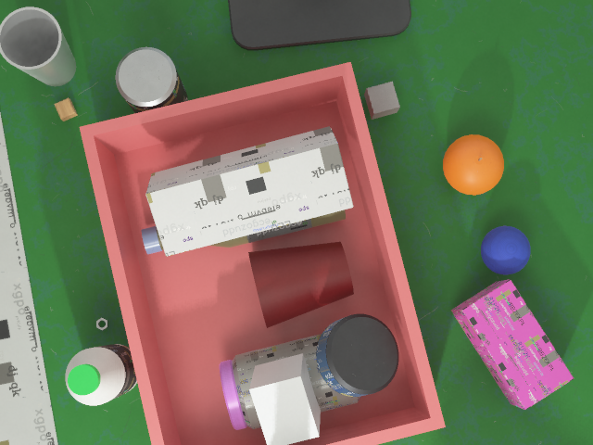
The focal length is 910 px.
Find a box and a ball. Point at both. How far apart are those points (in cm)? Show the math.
Box: at (512, 344), depth ≈ 100.6 cm
Ball: at (505, 250), depth ≈ 103.0 cm
Difference in the image plane ≈ 10.3 cm
Depth difference = 103.0 − 100.6 = 2.4 cm
Total distance = √(difference in the image plane² + depth difference²) = √(10.3² + 2.4²) = 10.6 cm
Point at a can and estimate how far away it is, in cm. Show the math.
Pixel: (357, 355)
Edge pixels: (319, 368), (396, 343)
Apparent size = √((396 − 319)² + (368 − 343)²) = 81 px
Real size ≈ 8.7 cm
Depth = focal length × real size / apparent size = 910 × 8.7 / 81 = 97.7 cm
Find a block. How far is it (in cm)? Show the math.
Pixel: (285, 400)
Edge pixels: (256, 410), (313, 393)
Apparent size = √((313 − 256)² + (410 − 393)²) = 59 px
Real size ≈ 6.3 cm
Depth = focal length × real size / apparent size = 910 × 6.3 / 59 = 97.2 cm
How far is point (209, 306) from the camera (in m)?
1.07
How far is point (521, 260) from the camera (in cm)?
103.5
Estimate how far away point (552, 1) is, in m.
1.12
